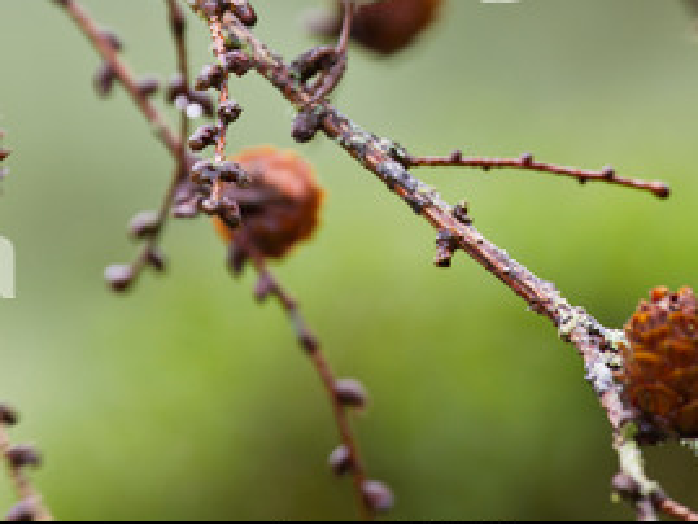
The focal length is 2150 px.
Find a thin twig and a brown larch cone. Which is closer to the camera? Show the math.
Thin twig: pixel (325, 380), depth: about 51.2 cm
Brown larch cone: pixel (678, 364), depth: about 43.3 cm
Comparison: 43.3 < 51.2
Closer to the camera: brown larch cone
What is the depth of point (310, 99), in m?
0.476
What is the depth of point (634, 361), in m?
0.437
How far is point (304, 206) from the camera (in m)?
0.536
